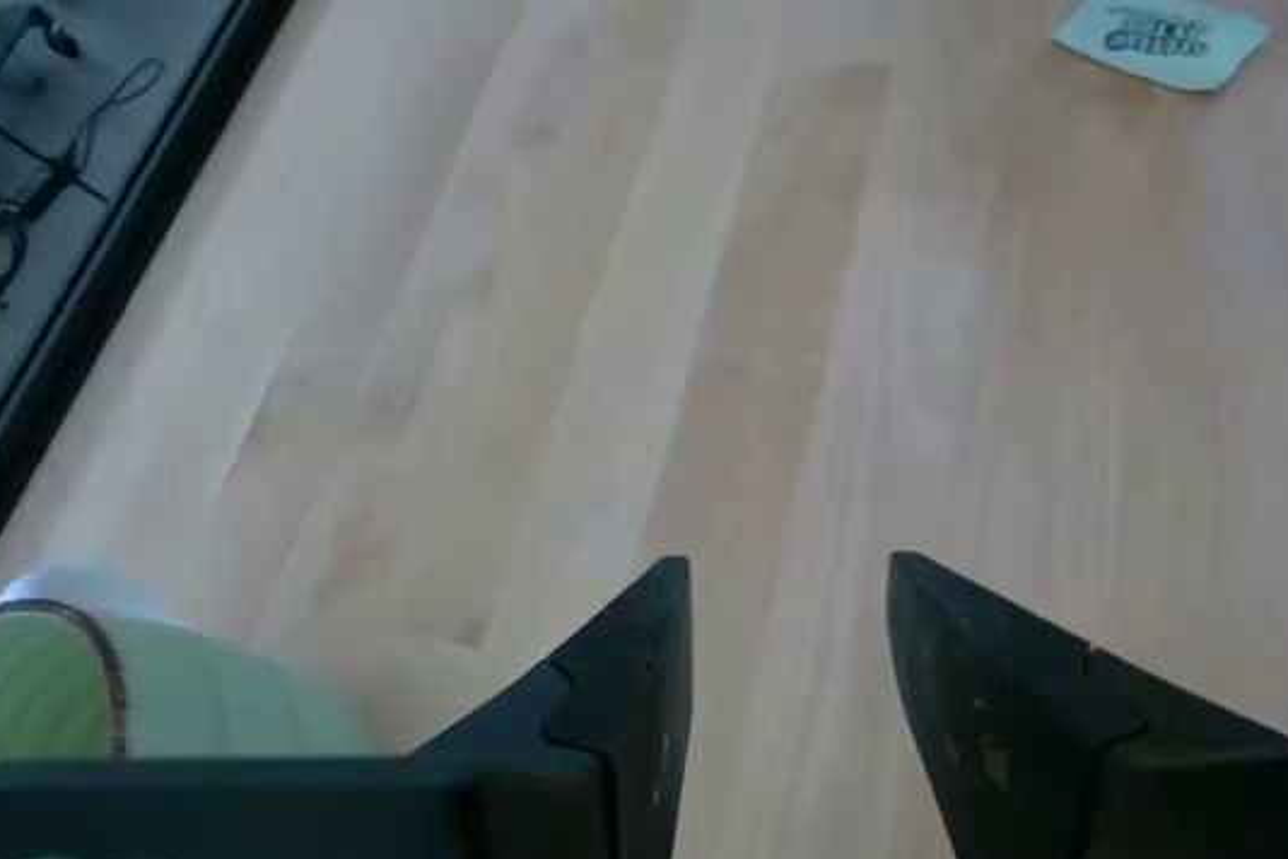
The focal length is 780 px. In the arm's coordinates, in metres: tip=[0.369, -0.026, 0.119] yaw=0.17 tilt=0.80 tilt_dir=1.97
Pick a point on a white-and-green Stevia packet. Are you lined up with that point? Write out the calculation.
White-and-green Stevia packet: pixel (1178, 44)
Where the gripper would land if it went straight down: (850, 688)
Offset right in the image: about 0.130 m
Offset up in the image: about 0.211 m
Image right, in the arm's axes = (cos(yaw), sin(yaw)) = (cos(0.17), sin(0.17)) = (0.986, 0.169)
Image up, in the arm's axes = (-sin(yaw), cos(yaw)) = (-0.169, 0.986)
Move = offset right * image right + offset up * image up = 0.130 * (0.986, 0.169) + 0.211 * (-0.169, 0.986) = (0.093, 0.230) m
Target = tip + move = (0.369, -0.026) + (0.093, 0.230) = (0.462, 0.204) m
Distance to move = sqrt(0.093^2 + 0.230^2) = 0.248 m
Lined up (within 0.02 m)? 0.248 >= 0.02, so no
